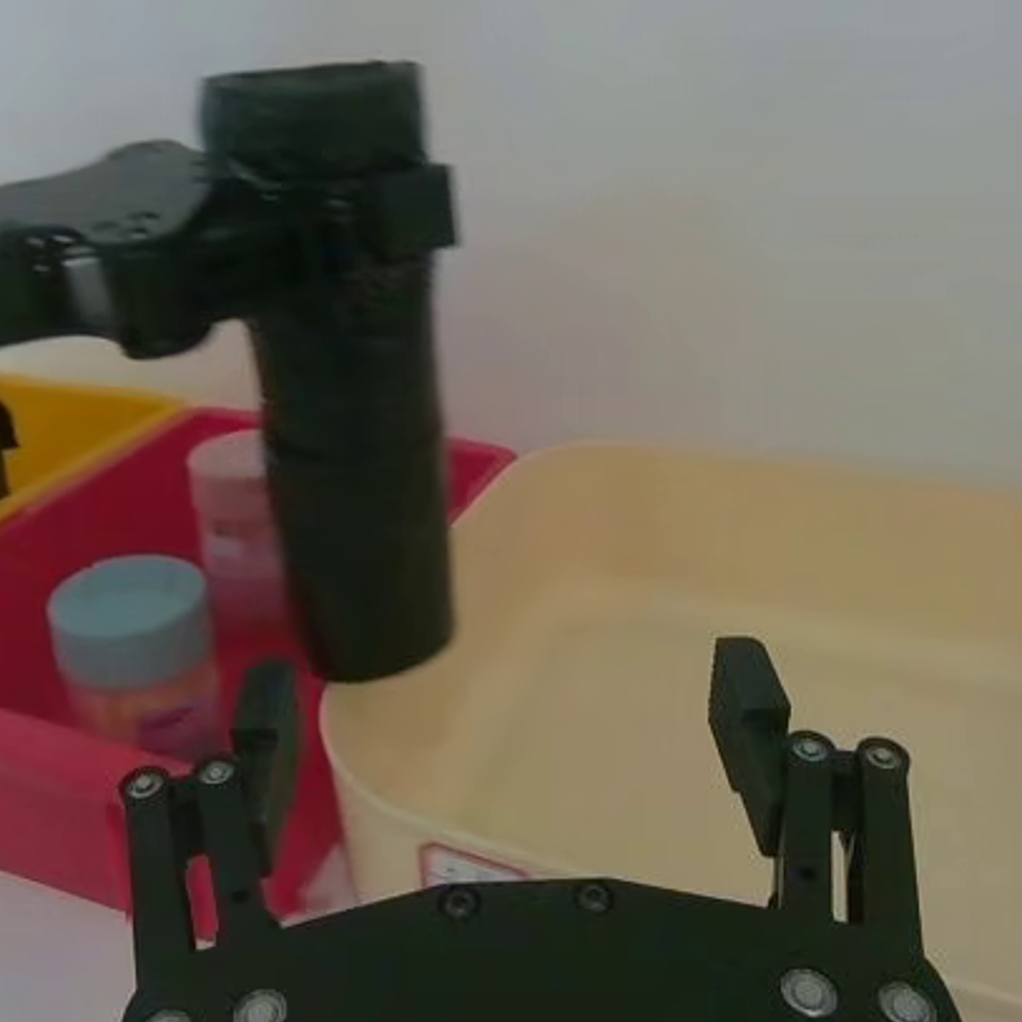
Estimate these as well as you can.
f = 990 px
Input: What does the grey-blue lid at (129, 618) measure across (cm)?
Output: ~4.6cm
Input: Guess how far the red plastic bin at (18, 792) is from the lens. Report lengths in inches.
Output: ~11.5in
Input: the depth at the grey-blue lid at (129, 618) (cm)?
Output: ~30.3cm
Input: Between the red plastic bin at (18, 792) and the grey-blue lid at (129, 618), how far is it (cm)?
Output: ~5.9cm
